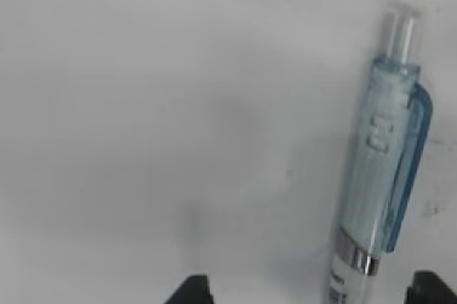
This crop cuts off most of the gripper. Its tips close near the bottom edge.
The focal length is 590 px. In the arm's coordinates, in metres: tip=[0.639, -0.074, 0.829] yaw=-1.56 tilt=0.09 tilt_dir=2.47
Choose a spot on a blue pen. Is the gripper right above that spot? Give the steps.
Blue pen: pixel (359, 263)
Spot straight below the gripper: (310, 202)
Gap right in the image ≈ 0.013 m
Gap up in the image ≈ -0.011 m
Image right, in the arm's axes = (cos(yaw), sin(yaw)) = (cos(-1.56), sin(-1.56)) = (0.011, -1.000)
Image up, in the arm's axes = (-sin(yaw), cos(yaw)) = (1.000, 0.011)
Move = gap right × image right + gap up × image up = 0.013 × (0.011, -1.000) + (-0.011) × (1.000, 0.011) = (-0.011, -0.013) m
New position = tip + move = (0.639, -0.074) + (-0.011, -0.013) = (0.628, -0.087) m
Distance to move = √((-0.011)² + (-0.013)²) = 0.017 m
Lined up (within 0.02 m)? 0.017 < 0.02, so yes
